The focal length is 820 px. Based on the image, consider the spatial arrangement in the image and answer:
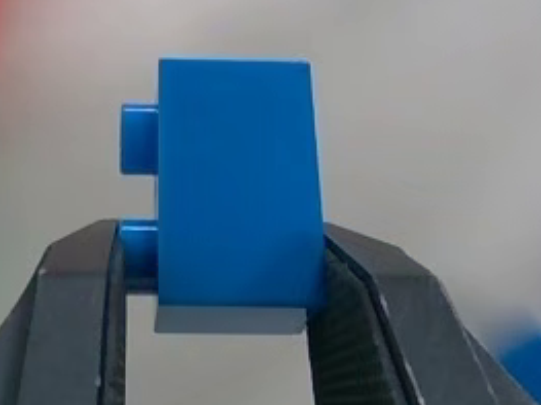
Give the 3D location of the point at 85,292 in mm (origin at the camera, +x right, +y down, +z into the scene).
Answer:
(-17, 8, 74)

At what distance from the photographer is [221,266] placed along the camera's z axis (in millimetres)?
89

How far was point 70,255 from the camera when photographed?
8.1cm

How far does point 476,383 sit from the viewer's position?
6.7 centimetres

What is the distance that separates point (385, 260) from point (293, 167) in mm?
16

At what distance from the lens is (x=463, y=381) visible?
0.067m

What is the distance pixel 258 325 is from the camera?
94 mm

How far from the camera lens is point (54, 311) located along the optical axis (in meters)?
0.071

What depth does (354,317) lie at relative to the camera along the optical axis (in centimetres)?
7.8

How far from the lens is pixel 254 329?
0.095 metres

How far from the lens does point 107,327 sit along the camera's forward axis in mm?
70

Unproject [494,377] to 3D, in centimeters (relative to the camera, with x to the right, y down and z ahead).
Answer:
(1.8, 1.4, 6.9)

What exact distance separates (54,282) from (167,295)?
0.016m

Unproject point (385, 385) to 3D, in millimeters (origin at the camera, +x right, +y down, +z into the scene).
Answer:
(9, 15, 68)

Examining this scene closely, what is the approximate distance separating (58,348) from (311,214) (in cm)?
3.6
